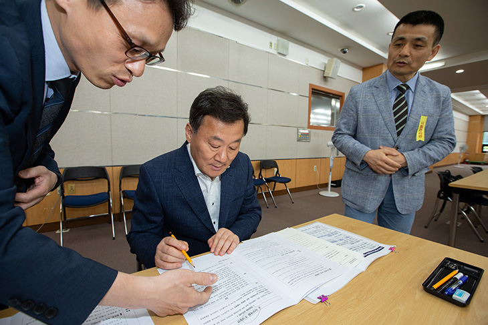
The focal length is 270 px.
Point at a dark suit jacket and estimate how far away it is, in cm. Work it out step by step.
Location: (188, 206)
Edge pixels: (132, 215), (255, 191)
Apparent size = √((255 - 132)² + (215 - 191)²) = 125 px
Real size ≈ 47.3 cm
Distance from the camera = focal length × real size / apparent size = 270 × 47.3 / 125 = 102.2 cm
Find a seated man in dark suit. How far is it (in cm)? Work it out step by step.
Location: (198, 188)
Edge pixels: (163, 268), (238, 96)
Apparent size = √((238 - 163)² + (268 - 96)²) = 188 px
Real size ≈ 70.6 cm
Distance from the camera = focal length × real size / apparent size = 270 × 70.6 / 188 = 101.4 cm
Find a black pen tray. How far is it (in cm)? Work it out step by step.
Location: (446, 271)
Edge pixels: (424, 281), (480, 277)
Apparent size = √((480 - 424)² + (281 - 277)²) = 56 px
Real size ≈ 15.5 cm
Distance from the camera = focal length × real size / apparent size = 270 × 15.5 / 56 = 74.7 cm
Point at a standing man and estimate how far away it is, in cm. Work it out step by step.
Location: (396, 129)
Edge pixels: (372, 221), (424, 11)
Apparent size = √((424 - 372)² + (221 - 11)²) = 216 px
Real size ≈ 94.9 cm
Distance from the camera = focal length × real size / apparent size = 270 × 94.9 / 216 = 118.6 cm
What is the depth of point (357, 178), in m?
1.24
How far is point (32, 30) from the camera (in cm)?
48.7
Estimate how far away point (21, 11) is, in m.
0.48
